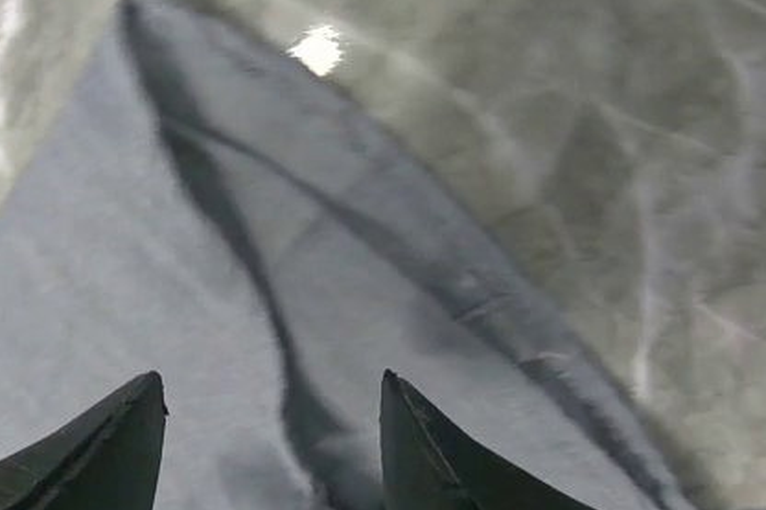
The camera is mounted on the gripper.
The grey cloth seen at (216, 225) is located 42 mm from the end effector's fingertips.
